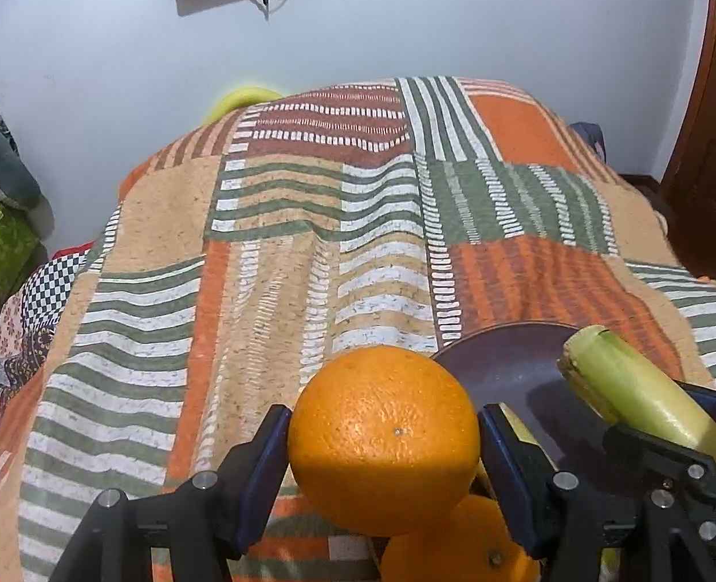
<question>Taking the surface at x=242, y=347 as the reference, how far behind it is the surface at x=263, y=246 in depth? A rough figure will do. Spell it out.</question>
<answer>Sixty-five millimetres.</answer>
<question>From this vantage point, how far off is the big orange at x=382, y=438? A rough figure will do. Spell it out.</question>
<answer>Eighty-eight millimetres.</answer>
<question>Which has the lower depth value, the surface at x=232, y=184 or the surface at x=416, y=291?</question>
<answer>The surface at x=416, y=291.</answer>
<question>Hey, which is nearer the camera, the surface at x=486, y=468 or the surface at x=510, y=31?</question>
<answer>The surface at x=486, y=468.</answer>
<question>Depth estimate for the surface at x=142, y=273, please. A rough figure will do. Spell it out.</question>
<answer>Two hundred seventy-eight millimetres.</answer>
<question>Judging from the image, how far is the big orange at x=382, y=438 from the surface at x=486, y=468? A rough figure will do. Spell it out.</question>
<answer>Thirty-seven millimetres.</answer>
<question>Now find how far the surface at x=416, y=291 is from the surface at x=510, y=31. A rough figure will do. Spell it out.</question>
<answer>One thousand two hundred fifty-one millimetres.</answer>
